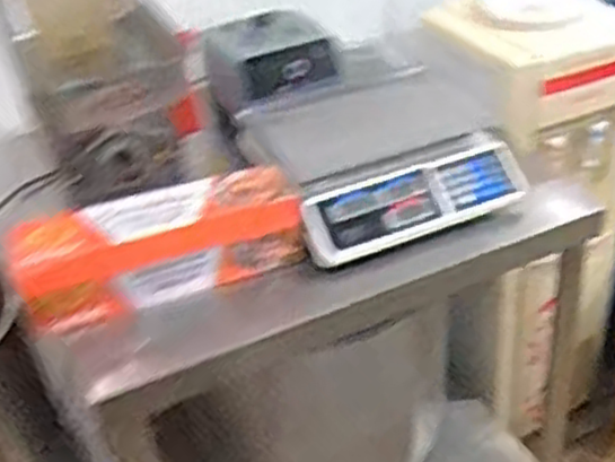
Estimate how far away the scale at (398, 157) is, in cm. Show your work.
Endpoints: (305, 241), (519, 164)
Physical size ≈ 34.7 cm
Apparent size = √((519 - 305)² + (241 - 164)²) = 227 px
Focal length ≈ 830 px
Distance = focal length × physical size / apparent size = 830 × 34.7 / 227 = 126.9 cm
